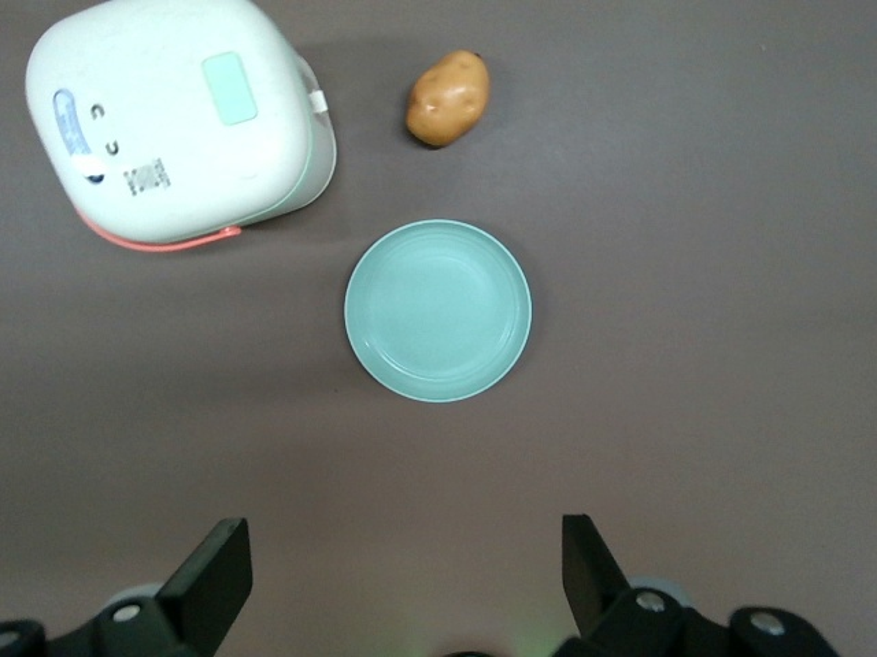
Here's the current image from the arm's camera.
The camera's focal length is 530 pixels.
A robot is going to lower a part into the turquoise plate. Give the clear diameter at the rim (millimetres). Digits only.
180
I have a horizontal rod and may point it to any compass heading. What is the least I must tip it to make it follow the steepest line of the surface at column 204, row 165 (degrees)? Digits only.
4
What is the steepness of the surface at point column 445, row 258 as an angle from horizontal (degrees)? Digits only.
2
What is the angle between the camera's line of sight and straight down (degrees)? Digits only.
13
